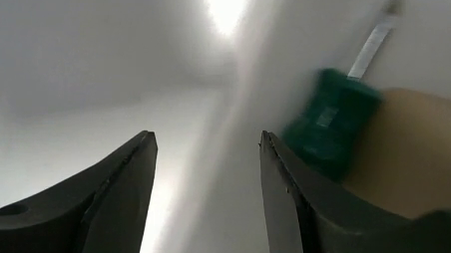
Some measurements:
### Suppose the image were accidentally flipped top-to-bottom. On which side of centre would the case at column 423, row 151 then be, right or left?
right

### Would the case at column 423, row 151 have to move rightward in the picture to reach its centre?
no

